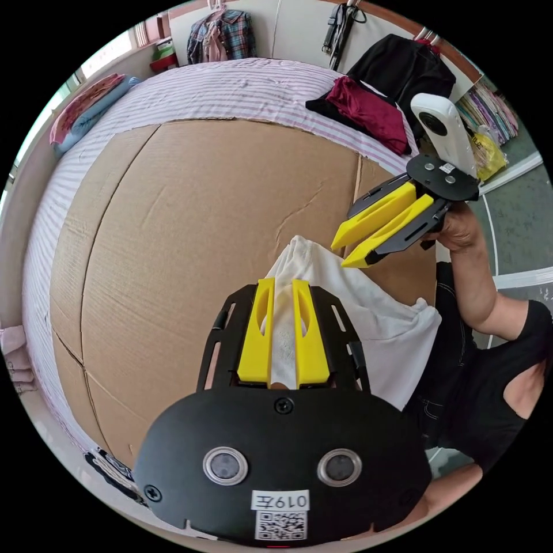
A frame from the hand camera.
Query: Give the depth of the spot at pixel [143, 279] relative to the camera. Answer in inches. Round it. Format: JSON
Result: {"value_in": 11}
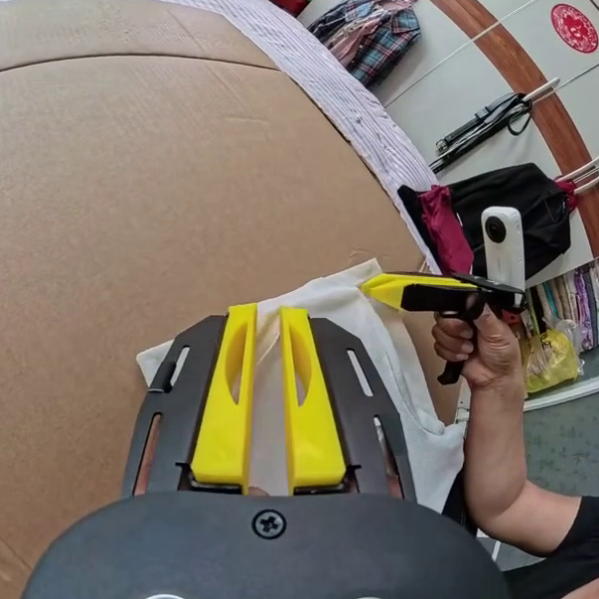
Query: Give the depth of the spot at pixel [25, 302] relative to the camera. Answer in inches. Round it. Format: JSON
Result: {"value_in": 6}
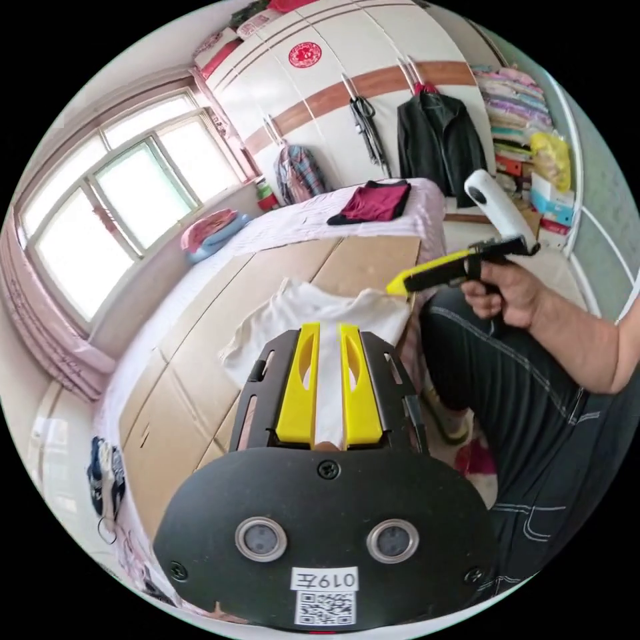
Query: Give the depth of the spot at pixel [182, 195] relative to the camera. Answer in inches. Round it. Format: JSON
Result: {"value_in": 80}
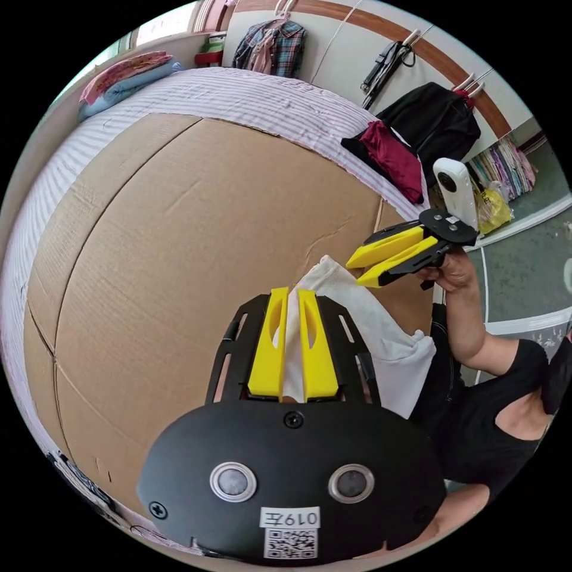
Query: Give the depth of the spot at pixel [199, 357] relative to the camera. Answer in inches. Round it. Format: JSON
Result: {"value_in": 10}
